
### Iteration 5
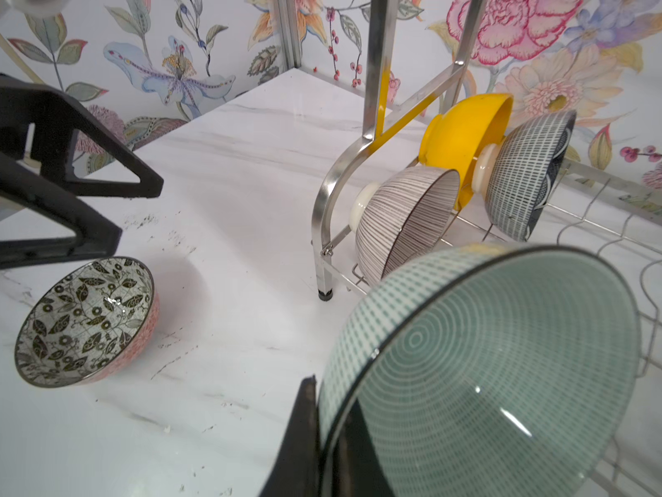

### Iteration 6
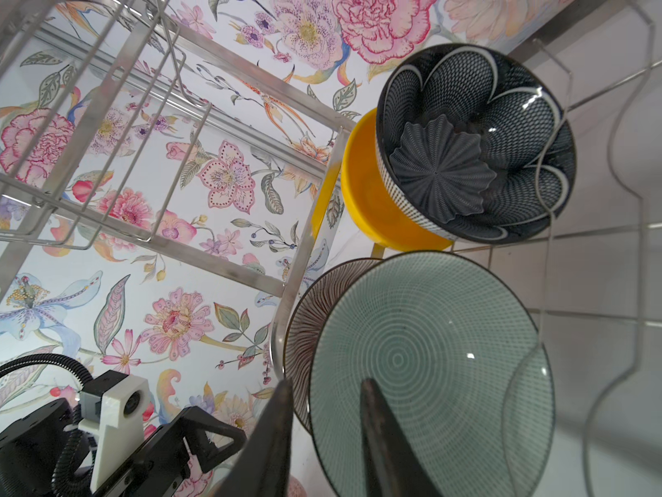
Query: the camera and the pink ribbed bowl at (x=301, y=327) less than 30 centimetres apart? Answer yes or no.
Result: Yes
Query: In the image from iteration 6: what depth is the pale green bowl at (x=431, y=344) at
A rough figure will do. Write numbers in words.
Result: Sixteen centimetres
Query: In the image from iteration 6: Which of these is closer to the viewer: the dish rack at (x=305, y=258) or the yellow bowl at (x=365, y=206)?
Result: The yellow bowl
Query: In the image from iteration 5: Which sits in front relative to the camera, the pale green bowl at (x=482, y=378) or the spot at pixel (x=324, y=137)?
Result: The pale green bowl at (x=482, y=378)
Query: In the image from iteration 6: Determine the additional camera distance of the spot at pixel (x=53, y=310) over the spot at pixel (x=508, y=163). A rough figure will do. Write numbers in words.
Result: Thirty-nine centimetres
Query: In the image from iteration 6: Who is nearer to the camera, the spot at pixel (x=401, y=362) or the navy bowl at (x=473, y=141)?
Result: The spot at pixel (x=401, y=362)
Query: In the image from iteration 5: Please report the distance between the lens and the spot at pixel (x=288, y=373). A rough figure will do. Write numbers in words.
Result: Twenty-seven centimetres
